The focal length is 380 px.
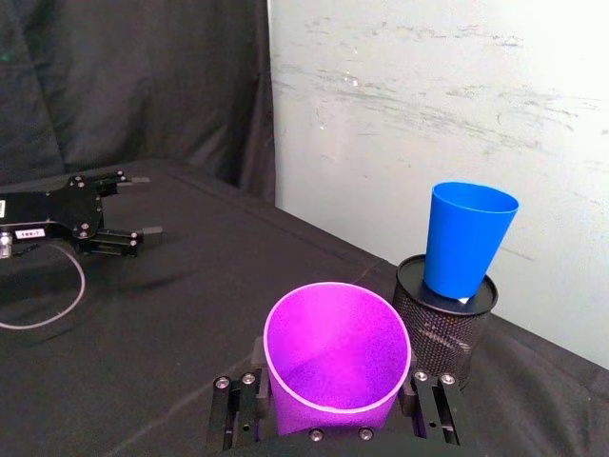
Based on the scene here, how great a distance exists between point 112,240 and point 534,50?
0.622 meters

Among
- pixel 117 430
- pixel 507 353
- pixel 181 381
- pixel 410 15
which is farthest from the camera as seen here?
pixel 410 15

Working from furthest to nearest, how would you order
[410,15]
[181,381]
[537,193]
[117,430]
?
1. [410,15]
2. [537,193]
3. [181,381]
4. [117,430]

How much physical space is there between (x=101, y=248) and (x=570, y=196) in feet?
2.117

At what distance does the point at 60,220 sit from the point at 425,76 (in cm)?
62.1

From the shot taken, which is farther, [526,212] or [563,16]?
[526,212]

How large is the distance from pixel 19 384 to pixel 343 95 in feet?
2.428

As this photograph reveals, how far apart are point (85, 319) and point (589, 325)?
0.735 m

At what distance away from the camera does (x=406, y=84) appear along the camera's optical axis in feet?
2.331

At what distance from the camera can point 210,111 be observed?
86.2 cm

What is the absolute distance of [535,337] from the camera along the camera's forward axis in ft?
1.336

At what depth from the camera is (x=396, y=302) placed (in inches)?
13.12

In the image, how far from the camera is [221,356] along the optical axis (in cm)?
35.9

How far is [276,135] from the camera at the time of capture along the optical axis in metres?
1.023

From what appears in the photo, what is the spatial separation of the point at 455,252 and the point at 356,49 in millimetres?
620

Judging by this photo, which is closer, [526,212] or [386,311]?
[386,311]

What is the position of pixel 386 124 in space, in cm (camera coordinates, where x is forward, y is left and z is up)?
(76.7, -17.0, 21.5)

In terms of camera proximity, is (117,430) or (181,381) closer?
(117,430)

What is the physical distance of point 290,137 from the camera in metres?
0.985

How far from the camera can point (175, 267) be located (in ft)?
1.583

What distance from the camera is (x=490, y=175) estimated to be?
2.130 feet

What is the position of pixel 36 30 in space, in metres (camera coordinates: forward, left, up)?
(0.623, 0.448, 0.333)

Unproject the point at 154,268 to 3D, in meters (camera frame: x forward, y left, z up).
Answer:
(0.475, 0.189, -0.050)
